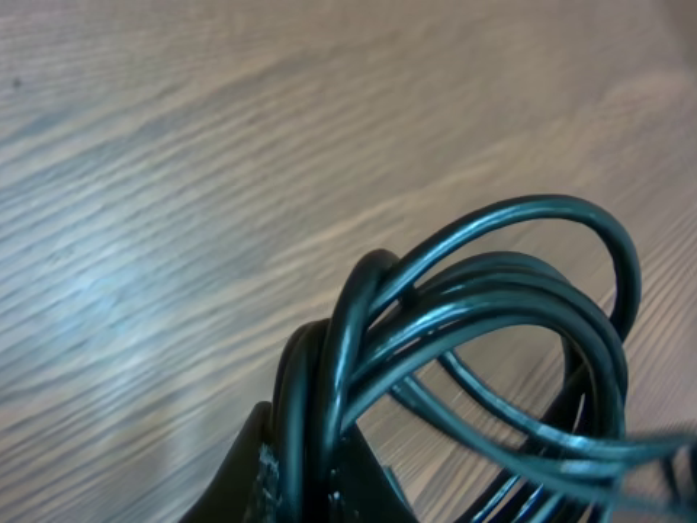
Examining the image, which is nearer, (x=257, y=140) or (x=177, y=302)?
(x=177, y=302)

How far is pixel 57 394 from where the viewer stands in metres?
0.207

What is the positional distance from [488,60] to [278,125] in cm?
24.0

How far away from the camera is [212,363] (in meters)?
0.248

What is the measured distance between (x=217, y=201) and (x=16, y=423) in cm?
14.8

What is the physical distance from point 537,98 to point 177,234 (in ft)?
1.238

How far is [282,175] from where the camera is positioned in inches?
11.73

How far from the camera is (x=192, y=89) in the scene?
0.279 metres

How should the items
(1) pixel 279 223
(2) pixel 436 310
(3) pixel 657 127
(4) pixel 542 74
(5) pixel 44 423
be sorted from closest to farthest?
1. (2) pixel 436 310
2. (5) pixel 44 423
3. (1) pixel 279 223
4. (4) pixel 542 74
5. (3) pixel 657 127

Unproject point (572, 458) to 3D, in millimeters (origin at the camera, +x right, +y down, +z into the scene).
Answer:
(57, 50, 124)

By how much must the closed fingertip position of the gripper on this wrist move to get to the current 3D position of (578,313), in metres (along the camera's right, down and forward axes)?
(0.061, -0.022, 0.017)

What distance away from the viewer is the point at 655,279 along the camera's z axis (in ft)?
1.631

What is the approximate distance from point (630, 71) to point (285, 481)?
66.6 cm

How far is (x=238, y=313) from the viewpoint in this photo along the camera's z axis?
262 mm

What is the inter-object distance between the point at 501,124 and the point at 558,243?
11.6 centimetres

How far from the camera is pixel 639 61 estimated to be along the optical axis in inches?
23.60

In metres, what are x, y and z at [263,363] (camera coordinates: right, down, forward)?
(-0.048, 0.058, 0.263)

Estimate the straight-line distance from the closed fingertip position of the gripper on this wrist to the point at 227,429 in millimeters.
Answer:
168

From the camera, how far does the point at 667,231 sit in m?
0.533

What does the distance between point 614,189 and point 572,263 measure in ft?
0.405

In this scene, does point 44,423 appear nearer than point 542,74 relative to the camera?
Yes

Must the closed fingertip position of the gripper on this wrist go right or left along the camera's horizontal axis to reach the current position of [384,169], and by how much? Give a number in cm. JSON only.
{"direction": "right", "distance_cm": 3.3}

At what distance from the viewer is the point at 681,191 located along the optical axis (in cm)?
57.1

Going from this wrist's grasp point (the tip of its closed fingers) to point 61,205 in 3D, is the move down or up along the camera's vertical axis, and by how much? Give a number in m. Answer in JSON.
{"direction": "up", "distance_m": 0.062}

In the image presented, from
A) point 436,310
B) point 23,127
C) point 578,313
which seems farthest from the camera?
point 23,127

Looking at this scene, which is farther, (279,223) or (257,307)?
(279,223)

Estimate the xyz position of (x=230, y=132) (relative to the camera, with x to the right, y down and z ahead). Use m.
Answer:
(-0.073, -0.079, 0.285)
